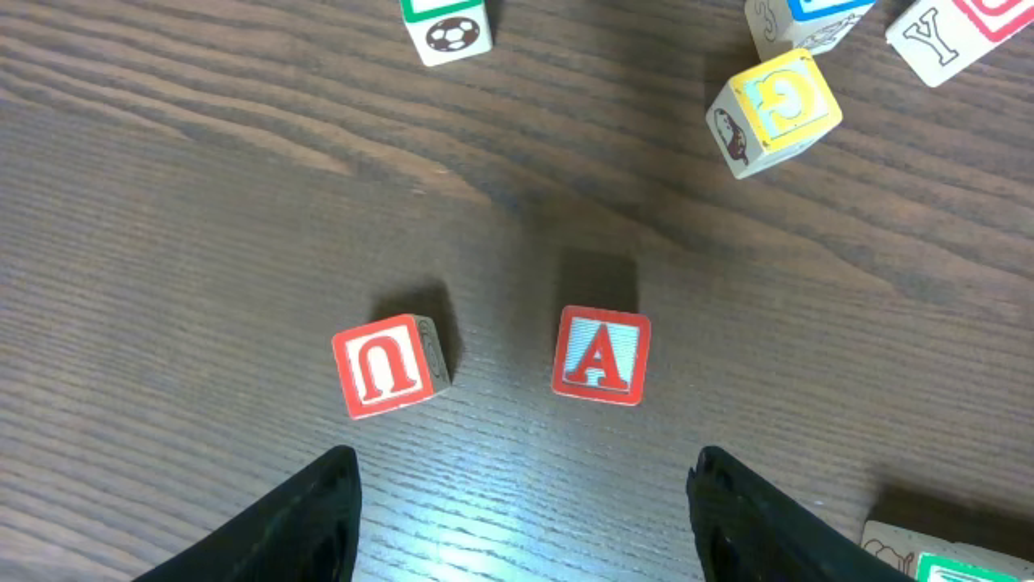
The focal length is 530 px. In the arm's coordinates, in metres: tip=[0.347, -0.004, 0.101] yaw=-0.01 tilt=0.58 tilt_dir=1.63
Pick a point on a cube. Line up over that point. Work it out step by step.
Cube: pixel (393, 372)
Spot straight below the gripper: (530, 412)
Error right in the picture ≈ -0.045 m
Error up in the picture ≈ 0.017 m
Picture right, in the arm's axes = (cos(yaw), sin(yaw)) = (cos(-0.01), sin(-0.01)) = (1.000, -0.010)
Picture up, in the arm's axes = (-sin(yaw), cos(yaw)) = (0.010, 1.000)
Move = error right × picture right + error up × picture up = -0.045 × (1.000, -0.010) + 0.017 × (0.010, 1.000) = (-0.045, 0.017) m
New position = tip + move = (0.347, -0.004) + (-0.045, 0.017) = (0.302, 0.013) m
Length of the move = √((-0.045)² + 0.017²) = 0.048 m
Already lined up (within 0.02 m)? 0.048 ≥ 0.02, so no
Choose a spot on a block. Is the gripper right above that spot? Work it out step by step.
Block: pixel (773, 112)
Spot straight below the gripper: (530, 412)
Error right in the picture ≈ 0.084 m
Error up in the picture ≈ 0.106 m
Picture right, in the arm's axes = (cos(yaw), sin(yaw)) = (cos(-0.01), sin(-0.01)) = (1.000, -0.010)
Picture up, in the arm's axes = (-sin(yaw), cos(yaw)) = (0.010, 1.000)
Move = error right × picture right + error up × picture up = 0.084 × (1.000, -0.010) + 0.106 × (0.010, 1.000) = (0.085, 0.105) m
New position = tip + move = (0.347, -0.004) + (0.085, 0.105) = (0.432, 0.101) m
Length of the move = √(0.085² + 0.105²) = 0.135 m
Lined up (within 0.02 m)? 0.135 ≥ 0.02, so no
